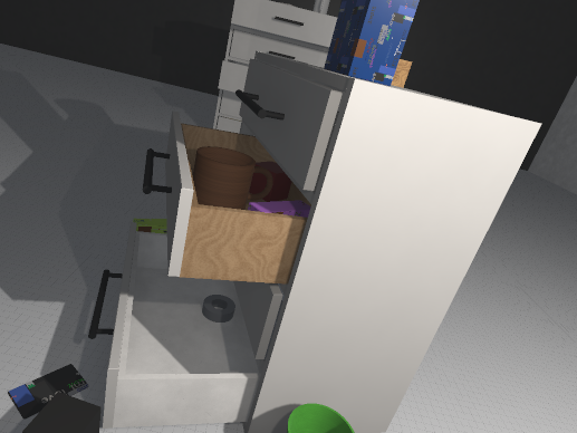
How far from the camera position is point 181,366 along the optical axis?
59.7cm

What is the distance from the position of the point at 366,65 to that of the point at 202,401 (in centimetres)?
45.6

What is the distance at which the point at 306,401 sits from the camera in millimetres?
528

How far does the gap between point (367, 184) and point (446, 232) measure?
5.01 inches

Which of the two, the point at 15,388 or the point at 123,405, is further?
the point at 15,388

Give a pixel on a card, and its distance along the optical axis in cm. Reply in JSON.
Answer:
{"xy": [45, 388], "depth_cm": 51.4}

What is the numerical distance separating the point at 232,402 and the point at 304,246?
0.256 meters

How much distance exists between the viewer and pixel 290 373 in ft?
1.628

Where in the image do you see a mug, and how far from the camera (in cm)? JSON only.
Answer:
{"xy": [227, 177], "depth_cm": 56.0}

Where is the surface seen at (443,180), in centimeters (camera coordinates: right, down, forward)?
(16.4, -3.8, 43.2)

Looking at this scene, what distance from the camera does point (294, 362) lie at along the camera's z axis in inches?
19.26

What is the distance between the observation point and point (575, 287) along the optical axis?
1.387m

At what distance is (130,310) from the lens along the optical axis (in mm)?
563

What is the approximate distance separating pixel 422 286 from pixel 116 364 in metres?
0.378

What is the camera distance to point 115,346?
470 mm

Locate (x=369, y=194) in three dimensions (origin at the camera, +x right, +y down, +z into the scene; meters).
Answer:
(0.083, -0.022, 0.414)

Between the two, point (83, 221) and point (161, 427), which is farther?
point (83, 221)

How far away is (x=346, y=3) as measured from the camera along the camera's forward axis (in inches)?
18.81

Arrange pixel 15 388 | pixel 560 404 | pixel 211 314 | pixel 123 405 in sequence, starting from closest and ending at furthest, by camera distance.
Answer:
pixel 123 405 < pixel 15 388 < pixel 211 314 < pixel 560 404
